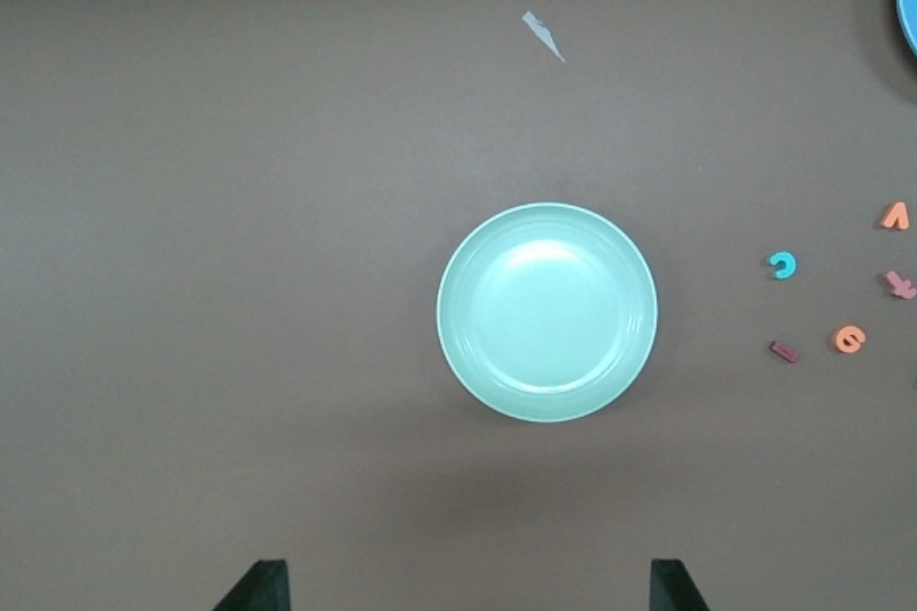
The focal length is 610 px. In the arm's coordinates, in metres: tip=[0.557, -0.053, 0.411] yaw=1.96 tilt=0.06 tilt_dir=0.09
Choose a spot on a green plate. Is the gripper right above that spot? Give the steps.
Green plate: pixel (545, 314)
Going straight down, the gripper lands at: (507, 342)
Offset right in the image ≈ 0.035 m
Offset up in the image ≈ 0.026 m
Image right, in the arm's axes = (cos(yaw), sin(yaw)) = (cos(1.96), sin(1.96)) = (-0.379, 0.925)
Image up, in the arm's axes = (-sin(yaw), cos(yaw)) = (-0.925, -0.379)
Move = offset right * image right + offset up * image up = 0.035 * (-0.379, 0.925) + 0.026 * (-0.925, -0.379) = (-0.037, 0.023) m
Goal = tip + move = (0.557, -0.053) + (-0.037, 0.023) = (0.520, -0.030) m
Distance to move = sqrt((-0.037)^2 + 0.023^2) = 0.044 m
Lined up (within 0.02 m)? 0.044 >= 0.02, so no
